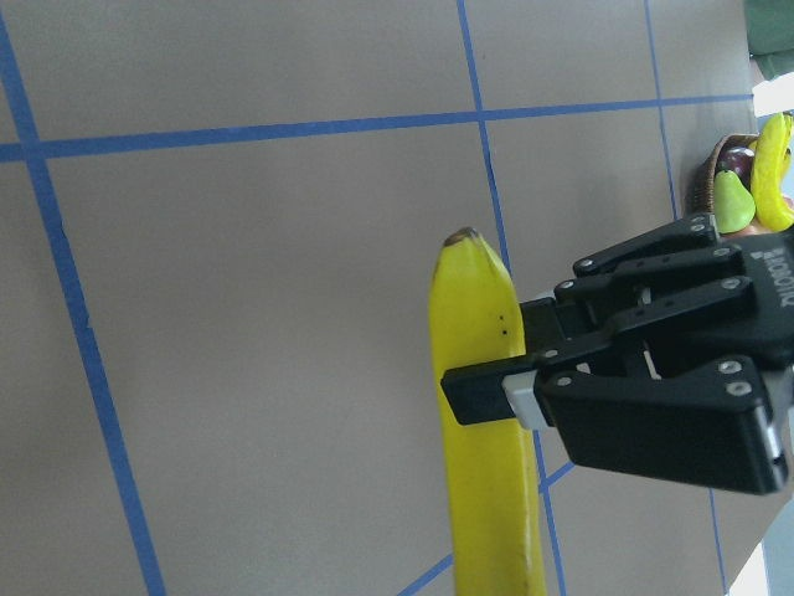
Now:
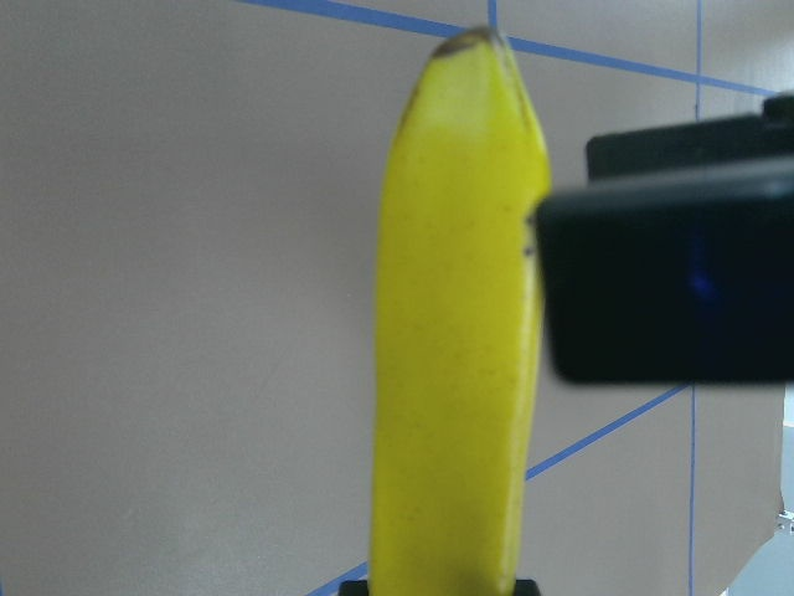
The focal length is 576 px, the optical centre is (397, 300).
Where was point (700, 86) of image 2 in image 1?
[662, 108]
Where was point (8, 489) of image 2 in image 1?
[171, 541]
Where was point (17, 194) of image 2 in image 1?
[153, 319]
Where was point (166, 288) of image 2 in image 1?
[261, 369]
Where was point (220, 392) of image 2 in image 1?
[309, 443]
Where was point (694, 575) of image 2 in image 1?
[721, 542]
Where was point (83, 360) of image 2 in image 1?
[211, 434]
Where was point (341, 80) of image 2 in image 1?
[367, 178]
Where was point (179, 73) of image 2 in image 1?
[250, 203]
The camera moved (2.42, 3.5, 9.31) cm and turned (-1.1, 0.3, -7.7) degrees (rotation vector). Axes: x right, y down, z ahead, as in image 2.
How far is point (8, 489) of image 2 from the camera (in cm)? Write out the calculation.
In image 1: (171, 541)
Lens distortion: small
Without the rotation = (171, 541) rotated by (1.1, -0.3, 7.7) degrees = (140, 496)
Parallax in x = 140 − 8 = 132 px
Pixels from centre = 140 − 397 = -257 px
Depth = (focal length × move right − pixels from centre × move ahead) / parallax = (576 × 2.42 − (-257) × 9.31) / 132 = (1393.92 − (-2392.67)) / 132 = 3786.59 / 132 = 28.7 cm
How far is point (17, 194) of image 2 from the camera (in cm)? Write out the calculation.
In image 1: (153, 319)
Lens distortion: small
Without the rotation = (153, 319) rotated by (1.1, -0.3, 7.7) degrees = (150, 275)
Parallax in x = 150 − 17 = 133 px
Pixels from centre = 150 − 397 = -247 px
Depth = (focal length × move right − pixels from centre × move ahead) / parallax = (576 × 2.42 − (-247) × 9.31) / 133 = (1393.92 − (-2299.57)) / 133 = 3693.49 / 133 = 27.8 cm
